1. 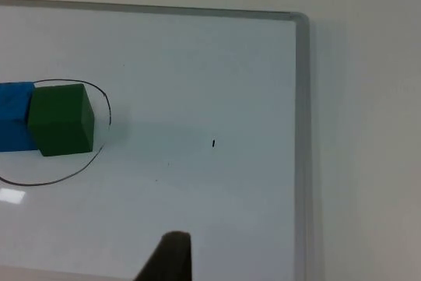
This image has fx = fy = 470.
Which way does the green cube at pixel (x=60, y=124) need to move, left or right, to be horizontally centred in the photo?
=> Right
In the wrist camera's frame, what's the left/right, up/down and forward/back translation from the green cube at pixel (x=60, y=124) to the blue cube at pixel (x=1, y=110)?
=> Left by 5.7 centimeters; up by 1.3 centimeters; forward by 0.9 centimeters
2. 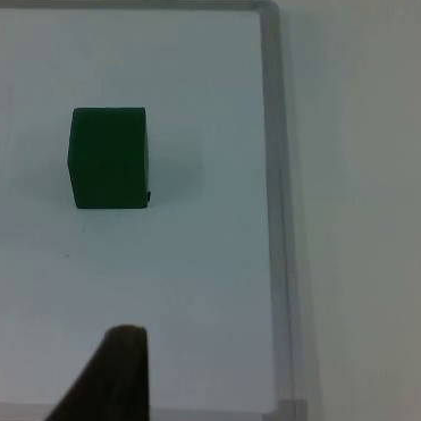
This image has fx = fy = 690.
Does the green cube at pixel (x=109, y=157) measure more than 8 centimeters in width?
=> No
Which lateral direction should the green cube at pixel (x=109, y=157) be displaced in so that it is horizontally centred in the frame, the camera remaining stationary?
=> Right
